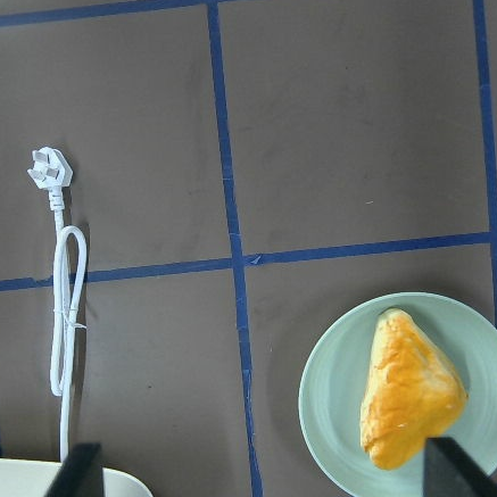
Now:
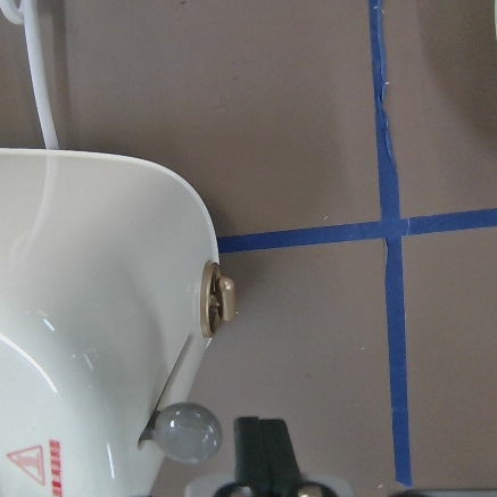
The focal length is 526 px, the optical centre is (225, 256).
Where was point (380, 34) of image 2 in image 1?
[249, 411]
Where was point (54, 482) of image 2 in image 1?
out of view
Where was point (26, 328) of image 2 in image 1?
out of view
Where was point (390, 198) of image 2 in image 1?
[257, 493]
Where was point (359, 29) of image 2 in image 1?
[239, 407]
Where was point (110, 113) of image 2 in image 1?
[102, 440]
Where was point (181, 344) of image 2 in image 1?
out of view
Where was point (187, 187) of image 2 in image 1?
[144, 488]
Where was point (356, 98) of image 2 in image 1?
[238, 440]
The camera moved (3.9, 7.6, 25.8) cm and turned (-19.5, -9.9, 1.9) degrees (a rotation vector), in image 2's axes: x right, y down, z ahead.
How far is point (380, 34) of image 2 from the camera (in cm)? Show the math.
Match in image 1: (249, 411)
Lens distortion: small
Corrected for the turn = (249, 411) rotated by (19.5, 9.9, -1.9) degrees = (342, 226)
Parallax in y = 226 - 34 = 192 px
Pixels from centre = 226 - 256 = -30 px
Depth = (focal length * move down - pixels from centre * move ahead) / parallax = (526 * 7.6 - (-30) * 25.8) / 192 = (3997.6 - (-774)) / 192 = 4771.6 / 192 = 24.9 cm
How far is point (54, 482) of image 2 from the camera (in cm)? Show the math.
Match in image 1: out of view, so can't triangulate
Depth: about 17.2 cm
